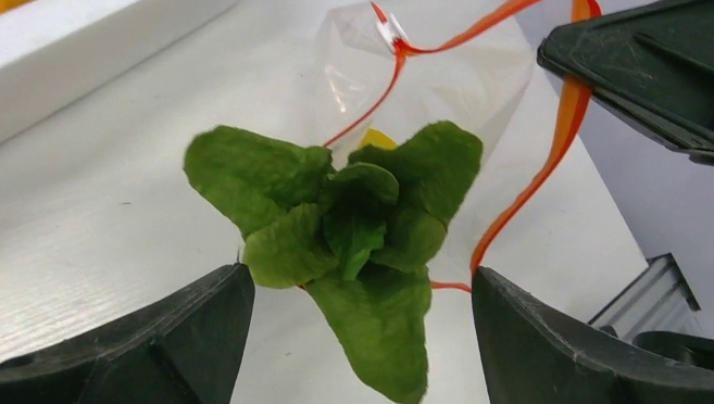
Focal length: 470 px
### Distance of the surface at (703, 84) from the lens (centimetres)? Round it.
The depth is 18cm.

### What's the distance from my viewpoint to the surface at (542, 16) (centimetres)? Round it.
Approximately 69cm.

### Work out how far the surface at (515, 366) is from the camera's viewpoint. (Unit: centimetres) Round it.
That's 10cm.

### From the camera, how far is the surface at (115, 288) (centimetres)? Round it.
34cm or so.

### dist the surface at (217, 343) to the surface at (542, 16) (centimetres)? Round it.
Looks like 71cm.

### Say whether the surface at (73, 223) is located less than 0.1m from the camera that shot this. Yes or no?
no

